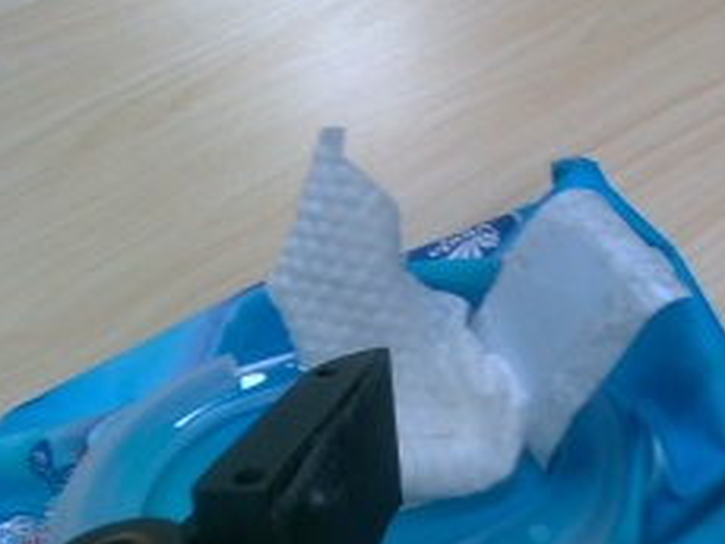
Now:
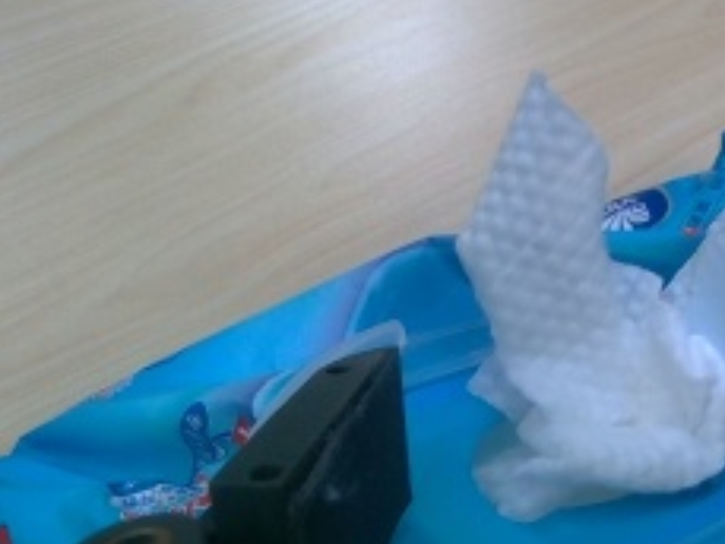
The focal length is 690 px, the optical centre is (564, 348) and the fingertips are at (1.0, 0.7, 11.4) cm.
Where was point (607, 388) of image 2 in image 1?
[416, 405]
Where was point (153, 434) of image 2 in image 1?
[10, 470]
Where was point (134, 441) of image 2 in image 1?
out of view
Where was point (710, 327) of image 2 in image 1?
[507, 346]
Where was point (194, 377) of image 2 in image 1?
[61, 414]
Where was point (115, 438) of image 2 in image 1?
out of view
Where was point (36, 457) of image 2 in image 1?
out of view
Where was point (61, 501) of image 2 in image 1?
out of view
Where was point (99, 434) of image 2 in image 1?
out of view
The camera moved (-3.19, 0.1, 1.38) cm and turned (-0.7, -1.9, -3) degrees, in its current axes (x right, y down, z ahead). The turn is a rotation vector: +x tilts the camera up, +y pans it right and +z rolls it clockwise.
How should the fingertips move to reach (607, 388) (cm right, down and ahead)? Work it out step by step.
Same point in image 1: (416, 405)
Lens distortion: small
Without the rotation = (416, 405) rotated by (0.7, 1.9, 3) degrees = (437, 389)
Shift in x = 437 − 607 = -170 px
Pixels from centre = 437 − 564 = -127 px
Depth = (focal length × move right − pixels from centre × move ahead) / shift = (690 × (-3.19) − (-127) × 1.38) / (-170) = (-2201.1 − (-175.26)) / (-170) = -2025.84 / (-170) = 11.9 cm
Right of the camera = (x − centre x) × depth / focal length = (607 − 564) × 11.9 / 690 = 0.7 cm
Down from the camera = (y − centre y) × depth / focal length = (388 − 348) × 11.9 / 690 = 0.7 cm
Offset = (right, down, depth) − fingertips = (0.7, 0.7, 11.9) − (1.0, 0.7, 11.4) = (-0.3, 0.0, 0.5) cm
Between the fingers? maybe
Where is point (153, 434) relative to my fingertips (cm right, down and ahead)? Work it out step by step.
Same point in image 1: (10, 470)
Lens distortion: small
Without the rotation = (10, 470) rotated by (0.7, 1.9, 3) degrees = (42, 431)
Shift in x = 42 − 153 = -111 px
Pixels from centre = 42 − 564 = -522 px
Depth = (focal length × move right − pixels from centre × move ahead) / shift = (690 × (-3.19) − (-522) × 1.38) / (-111) = (-2201.1 − (-720.36)) / (-111) = -1480.74 / (-111) = 13.3 cm
Right of the camera = (x − centre x) × depth / focal length = (153 − 564) × 13.3 / 690 = -7.9 cm
Down from the camera = (y − centre y) × depth / focal length = (434 − 348) × 13.3 / 690 = 1.7 cm
Offset = (right, down, depth) − fingertips = (-7.9, 1.7, 13.3) − (1.0, 0.7, 11.4) = (-8.9, 1.0, 1.9) cm
Between the fingers? no
